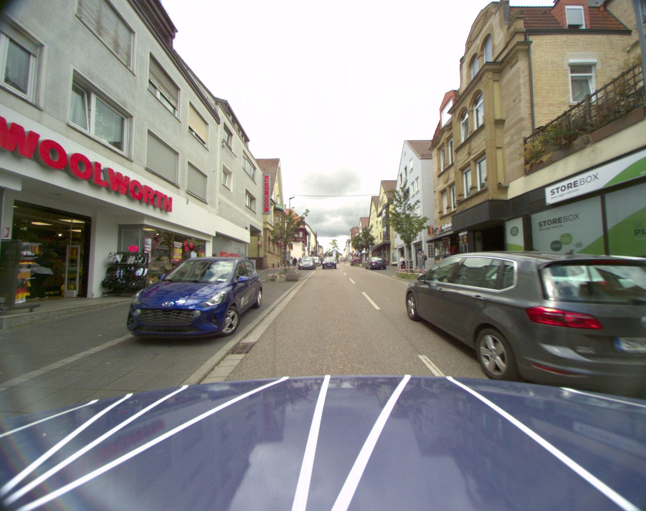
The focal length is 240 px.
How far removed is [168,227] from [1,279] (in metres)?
5.15

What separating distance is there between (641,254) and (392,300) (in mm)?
7028

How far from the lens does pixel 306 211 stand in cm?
1519

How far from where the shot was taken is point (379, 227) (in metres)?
43.1

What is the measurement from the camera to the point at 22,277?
5.08 m

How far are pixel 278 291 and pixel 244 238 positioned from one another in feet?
27.9

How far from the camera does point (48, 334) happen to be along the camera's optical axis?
190 inches

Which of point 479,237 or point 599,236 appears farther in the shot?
point 479,237

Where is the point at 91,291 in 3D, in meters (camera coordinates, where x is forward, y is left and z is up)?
(7.66, 7.34, -1.15)

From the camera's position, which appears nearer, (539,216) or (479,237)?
(539,216)

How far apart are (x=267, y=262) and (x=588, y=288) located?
2548 centimetres

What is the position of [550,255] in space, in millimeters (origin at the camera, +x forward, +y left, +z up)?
(9361, -9152, 10)

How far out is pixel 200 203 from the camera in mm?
11806

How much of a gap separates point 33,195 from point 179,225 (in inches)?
176

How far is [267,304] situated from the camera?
8.05m

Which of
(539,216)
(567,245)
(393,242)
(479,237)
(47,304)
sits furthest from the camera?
(393,242)

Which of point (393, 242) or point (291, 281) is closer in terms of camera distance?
point (291, 281)

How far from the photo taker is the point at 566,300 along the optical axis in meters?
2.00

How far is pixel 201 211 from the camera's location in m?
11.9

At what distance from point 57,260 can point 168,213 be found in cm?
432

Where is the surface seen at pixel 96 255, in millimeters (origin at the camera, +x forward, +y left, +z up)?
(7845, 7340, -17)

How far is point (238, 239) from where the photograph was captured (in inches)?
662

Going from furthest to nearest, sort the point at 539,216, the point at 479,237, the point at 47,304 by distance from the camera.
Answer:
the point at 479,237 → the point at 539,216 → the point at 47,304
